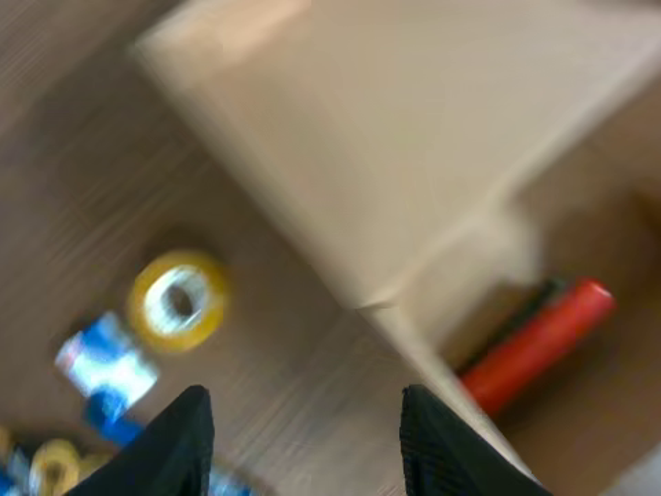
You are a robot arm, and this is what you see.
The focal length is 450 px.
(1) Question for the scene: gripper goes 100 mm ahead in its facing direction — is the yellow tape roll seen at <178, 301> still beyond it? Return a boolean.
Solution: true
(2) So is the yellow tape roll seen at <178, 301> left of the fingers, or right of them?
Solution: left
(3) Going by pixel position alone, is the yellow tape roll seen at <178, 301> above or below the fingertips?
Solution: above
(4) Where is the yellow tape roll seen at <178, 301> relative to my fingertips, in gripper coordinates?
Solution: left: 81 mm / down: 75 mm / forward: 158 mm
